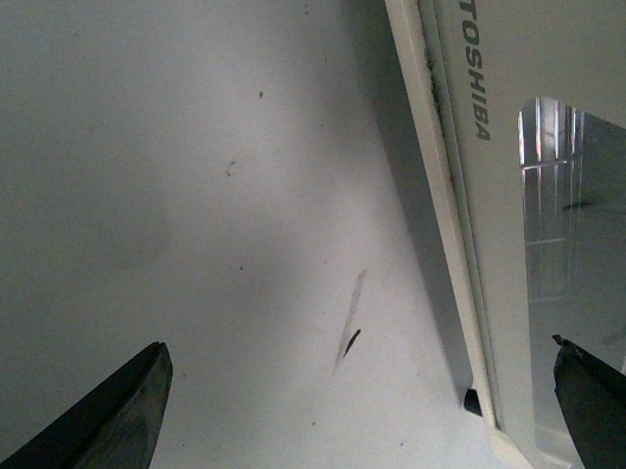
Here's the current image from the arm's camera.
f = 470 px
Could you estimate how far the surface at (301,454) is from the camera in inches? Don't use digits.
Seven inches.
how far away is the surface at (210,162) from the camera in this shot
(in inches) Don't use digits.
Five inches.
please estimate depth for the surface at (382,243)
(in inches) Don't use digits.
Eight inches.
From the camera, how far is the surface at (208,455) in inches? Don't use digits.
Five inches.
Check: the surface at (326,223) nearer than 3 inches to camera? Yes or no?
No.
